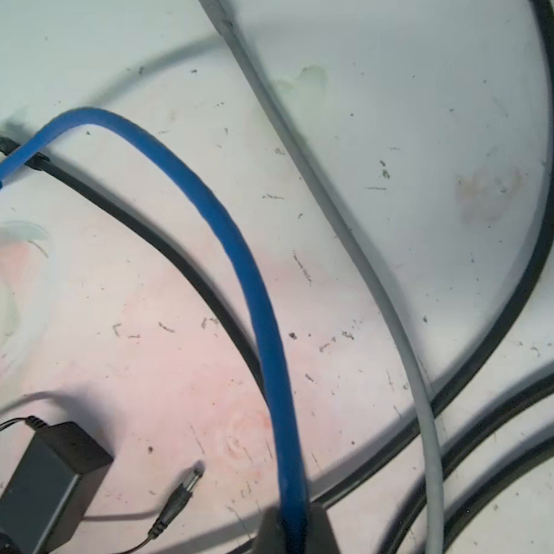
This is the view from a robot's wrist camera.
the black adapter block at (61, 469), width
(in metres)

0.04 metres

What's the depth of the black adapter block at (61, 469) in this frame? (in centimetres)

20 centimetres

